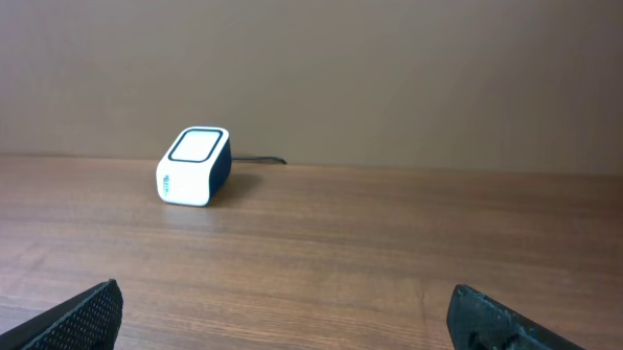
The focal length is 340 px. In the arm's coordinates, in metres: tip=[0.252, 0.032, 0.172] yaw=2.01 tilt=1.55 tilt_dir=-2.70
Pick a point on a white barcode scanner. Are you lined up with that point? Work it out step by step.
White barcode scanner: pixel (194, 165)
Going straight down, the gripper lands: below the image
Offset right in the image ≈ -0.142 m
Offset up in the image ≈ 0.385 m
Image right, in the arm's axes = (cos(yaw), sin(yaw)) = (cos(2.01), sin(2.01)) = (-0.425, 0.905)
Image up, in the arm's axes = (-sin(yaw), cos(yaw)) = (-0.905, -0.425)
Move = offset right × image right + offset up × image up = -0.142 × (-0.425, 0.905) + 0.385 × (-0.905, -0.425) = (-0.288, -0.292) m
Goal = tip + move = (0.252, 0.032) + (-0.288, -0.292) = (-0.036, -0.260) m
Length of the move = √((-0.288)² + (-0.292)²) = 0.410 m
Lined up (within 0.02 m)? 0.410 ≥ 0.02, so no
